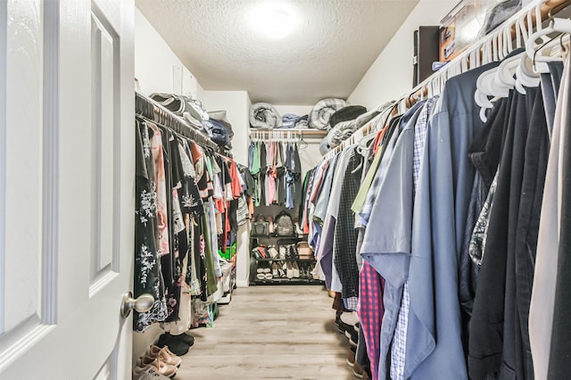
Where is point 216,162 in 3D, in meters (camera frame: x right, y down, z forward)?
(-0.55, -0.22, 2.11)

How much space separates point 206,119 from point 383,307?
1.82 m

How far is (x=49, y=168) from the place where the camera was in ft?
1.28

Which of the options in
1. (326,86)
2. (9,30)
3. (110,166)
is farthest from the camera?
(326,86)

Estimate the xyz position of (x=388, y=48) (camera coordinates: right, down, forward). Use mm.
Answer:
(852, -1170, 2182)

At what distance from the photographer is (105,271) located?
580 millimetres

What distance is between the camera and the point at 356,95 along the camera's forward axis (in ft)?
10.1

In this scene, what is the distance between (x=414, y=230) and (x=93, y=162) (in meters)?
0.74

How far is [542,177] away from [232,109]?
315 cm

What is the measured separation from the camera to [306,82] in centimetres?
298

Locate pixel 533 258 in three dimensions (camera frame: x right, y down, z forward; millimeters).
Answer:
(408, 112, 434)

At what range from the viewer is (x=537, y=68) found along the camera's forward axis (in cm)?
45

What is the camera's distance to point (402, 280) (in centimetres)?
69

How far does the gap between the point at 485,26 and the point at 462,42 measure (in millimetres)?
429

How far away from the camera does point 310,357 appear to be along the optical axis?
1.87m

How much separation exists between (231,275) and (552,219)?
9.27 feet

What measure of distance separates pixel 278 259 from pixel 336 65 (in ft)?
7.65

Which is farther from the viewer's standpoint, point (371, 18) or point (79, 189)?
point (371, 18)

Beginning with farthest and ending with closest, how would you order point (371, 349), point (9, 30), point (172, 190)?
point (172, 190) > point (371, 349) > point (9, 30)

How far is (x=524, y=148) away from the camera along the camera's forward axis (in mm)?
477

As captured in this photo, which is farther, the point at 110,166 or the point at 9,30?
the point at 110,166

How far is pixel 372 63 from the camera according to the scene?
8.34ft

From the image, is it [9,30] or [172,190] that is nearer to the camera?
[9,30]
